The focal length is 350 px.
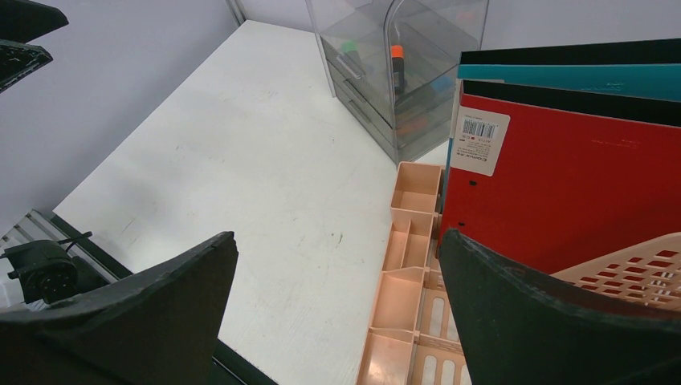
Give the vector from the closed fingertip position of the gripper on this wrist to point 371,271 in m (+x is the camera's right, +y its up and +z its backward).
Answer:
(0.049, -0.102, -0.397)

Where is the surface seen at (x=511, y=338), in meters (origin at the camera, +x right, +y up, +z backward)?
(0.043, -0.036, -0.087)

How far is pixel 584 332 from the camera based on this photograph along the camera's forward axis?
6.1 centimetres

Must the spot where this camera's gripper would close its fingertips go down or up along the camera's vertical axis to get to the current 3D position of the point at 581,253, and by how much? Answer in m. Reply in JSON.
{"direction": "down", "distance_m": 0.046}

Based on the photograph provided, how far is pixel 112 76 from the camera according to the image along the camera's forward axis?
0.79 metres

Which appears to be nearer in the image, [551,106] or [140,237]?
[551,106]

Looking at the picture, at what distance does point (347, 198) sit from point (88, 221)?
0.55 m

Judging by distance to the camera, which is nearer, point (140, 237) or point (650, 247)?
point (650, 247)

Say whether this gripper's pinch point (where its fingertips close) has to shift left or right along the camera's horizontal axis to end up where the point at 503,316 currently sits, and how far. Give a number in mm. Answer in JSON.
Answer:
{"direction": "right", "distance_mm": 45}

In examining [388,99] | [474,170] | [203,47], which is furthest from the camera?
[203,47]

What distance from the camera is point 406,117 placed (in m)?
0.53

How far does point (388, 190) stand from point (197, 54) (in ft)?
2.27

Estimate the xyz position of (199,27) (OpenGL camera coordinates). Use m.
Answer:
(-0.380, 0.451, -0.922)

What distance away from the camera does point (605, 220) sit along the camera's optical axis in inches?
12.99

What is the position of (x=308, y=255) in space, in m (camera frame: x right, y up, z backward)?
(-0.054, -0.100, -0.582)

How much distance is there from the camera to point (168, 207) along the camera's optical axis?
2.277 ft

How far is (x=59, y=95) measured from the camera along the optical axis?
72.1cm

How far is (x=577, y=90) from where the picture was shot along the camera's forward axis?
270 mm

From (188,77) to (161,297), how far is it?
0.99 meters

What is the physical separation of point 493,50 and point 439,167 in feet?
0.72

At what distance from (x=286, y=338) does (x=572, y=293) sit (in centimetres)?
49.9

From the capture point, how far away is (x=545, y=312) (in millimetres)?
72

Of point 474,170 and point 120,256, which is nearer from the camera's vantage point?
point 474,170

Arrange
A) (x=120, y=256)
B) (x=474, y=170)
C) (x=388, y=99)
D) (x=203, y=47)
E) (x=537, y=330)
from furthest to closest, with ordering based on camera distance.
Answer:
(x=203, y=47) → (x=120, y=256) → (x=388, y=99) → (x=474, y=170) → (x=537, y=330)

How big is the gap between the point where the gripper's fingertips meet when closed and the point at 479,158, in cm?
23.3

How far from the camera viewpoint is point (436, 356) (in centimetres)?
45.4

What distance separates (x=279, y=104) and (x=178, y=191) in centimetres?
28.8
